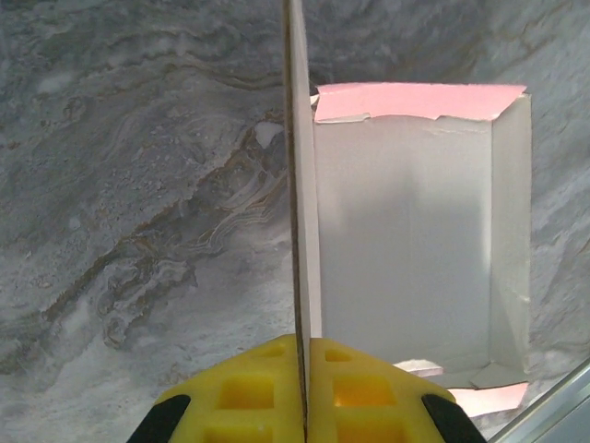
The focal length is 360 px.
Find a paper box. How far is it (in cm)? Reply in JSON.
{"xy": [418, 173], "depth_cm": 25.3}
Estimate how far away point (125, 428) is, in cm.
31.7
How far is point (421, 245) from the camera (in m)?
0.26
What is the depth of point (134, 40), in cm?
27.9
